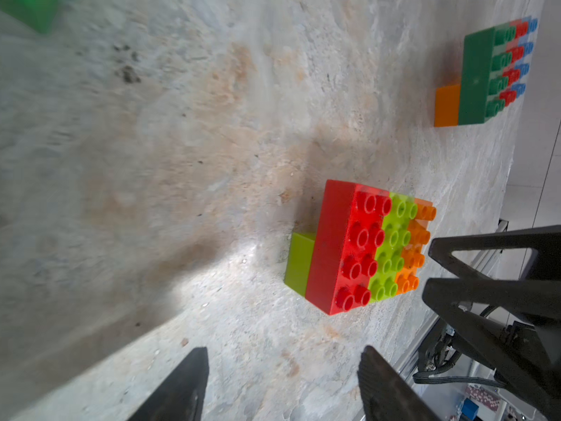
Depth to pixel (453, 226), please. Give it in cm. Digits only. 30.2
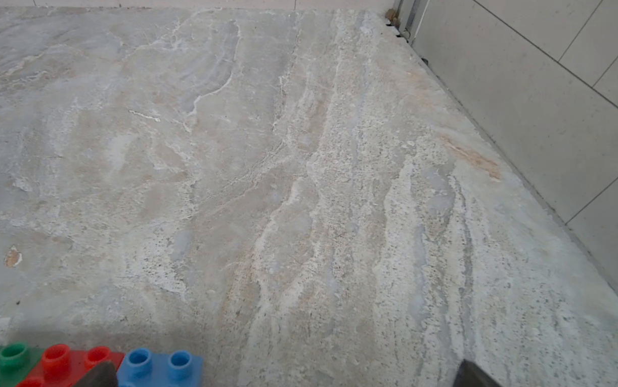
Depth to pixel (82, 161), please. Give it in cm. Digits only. 22.1
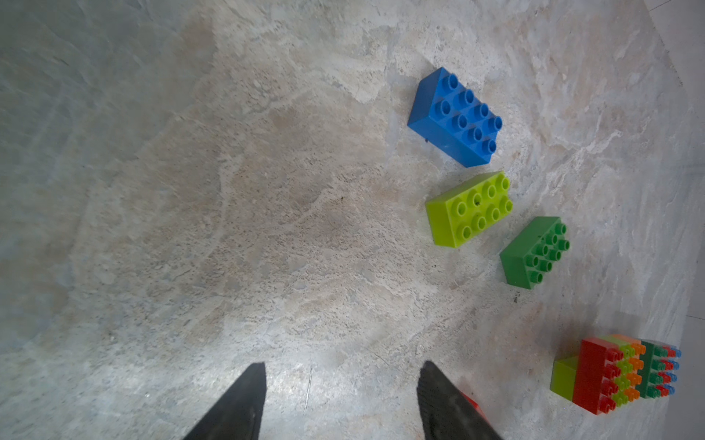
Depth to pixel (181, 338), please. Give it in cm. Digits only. 11.4
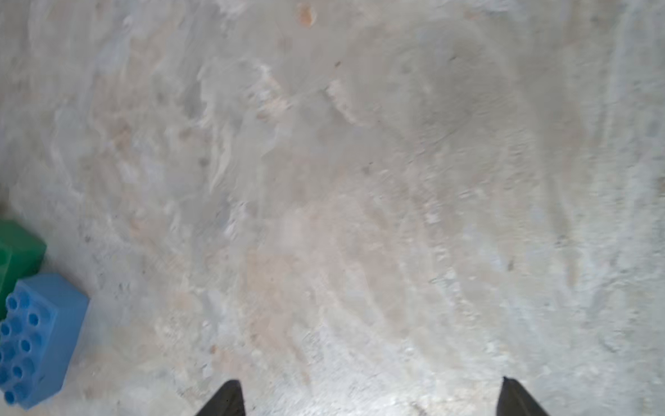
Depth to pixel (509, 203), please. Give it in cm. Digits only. 16.0
